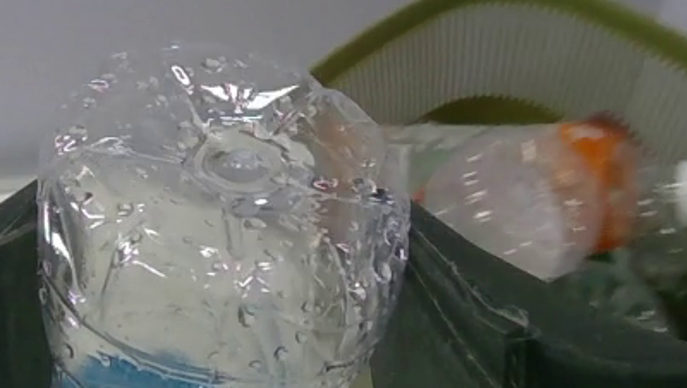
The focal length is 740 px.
The straight-line distance between the orange-tinted bottle at (535, 193) and the spot at (301, 339) is 27 cm.
Relative to the camera, the spot at (538, 62) sits at a depth of 52 cm.
The depth at the orange-tinted bottle at (535, 193) is 37 cm.
The estimated distance from the spot at (442, 36) to the spot at (150, 0) is 25 cm.
